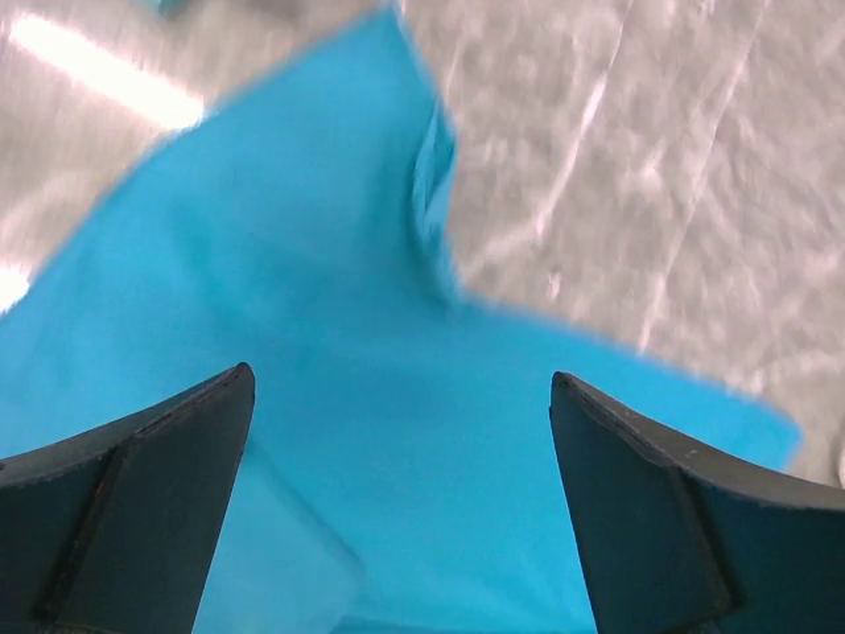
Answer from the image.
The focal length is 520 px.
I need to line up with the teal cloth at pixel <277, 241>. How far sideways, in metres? 0.068 metres left
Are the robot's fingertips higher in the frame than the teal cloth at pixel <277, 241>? no
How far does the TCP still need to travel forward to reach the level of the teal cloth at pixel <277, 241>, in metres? 0.115 metres
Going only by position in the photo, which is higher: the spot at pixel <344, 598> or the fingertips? the fingertips
